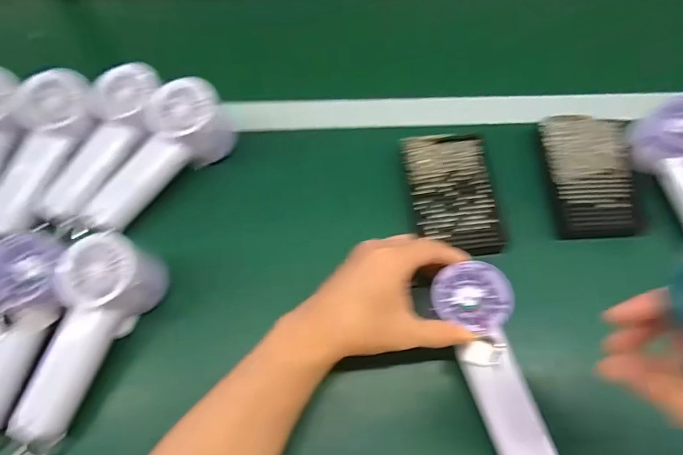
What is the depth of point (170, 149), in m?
0.401
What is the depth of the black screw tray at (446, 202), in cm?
43.7
